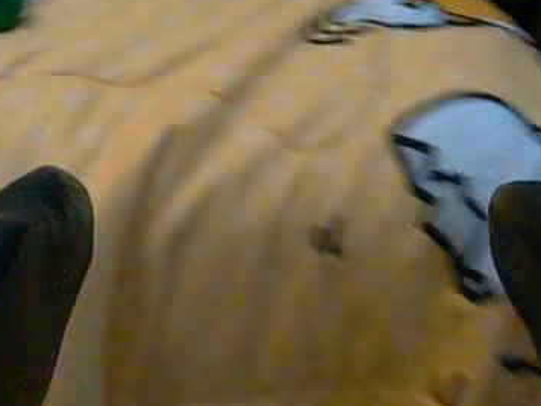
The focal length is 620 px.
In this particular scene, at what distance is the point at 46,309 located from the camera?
0.082 meters

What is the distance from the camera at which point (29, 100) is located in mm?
297

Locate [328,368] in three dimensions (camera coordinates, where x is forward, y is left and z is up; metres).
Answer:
(0.327, -0.030, -0.085)

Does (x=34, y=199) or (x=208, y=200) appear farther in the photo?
(x=208, y=200)

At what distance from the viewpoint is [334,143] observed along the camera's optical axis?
304mm

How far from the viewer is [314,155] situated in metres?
0.301

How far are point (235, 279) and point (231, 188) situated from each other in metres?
0.044

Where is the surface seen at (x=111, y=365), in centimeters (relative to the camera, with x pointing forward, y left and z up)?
(29.9, 7.7, -7.8)

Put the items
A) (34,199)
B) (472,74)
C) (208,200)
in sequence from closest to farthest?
(34,199)
(208,200)
(472,74)

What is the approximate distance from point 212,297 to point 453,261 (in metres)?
0.119

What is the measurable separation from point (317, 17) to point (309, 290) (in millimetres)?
166

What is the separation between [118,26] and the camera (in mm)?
339

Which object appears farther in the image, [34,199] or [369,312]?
[369,312]

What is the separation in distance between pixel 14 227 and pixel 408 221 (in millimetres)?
250

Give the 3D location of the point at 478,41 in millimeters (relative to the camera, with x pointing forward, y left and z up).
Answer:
(365, -125, 97)

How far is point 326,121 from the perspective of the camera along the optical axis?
1.010 ft

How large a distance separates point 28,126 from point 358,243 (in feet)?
0.558

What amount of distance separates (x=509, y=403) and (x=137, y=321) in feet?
0.636

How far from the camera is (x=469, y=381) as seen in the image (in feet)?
1.084

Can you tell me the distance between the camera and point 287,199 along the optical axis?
29.6 centimetres

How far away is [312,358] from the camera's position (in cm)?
32.2

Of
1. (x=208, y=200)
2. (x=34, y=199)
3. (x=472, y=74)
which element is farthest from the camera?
(x=472, y=74)
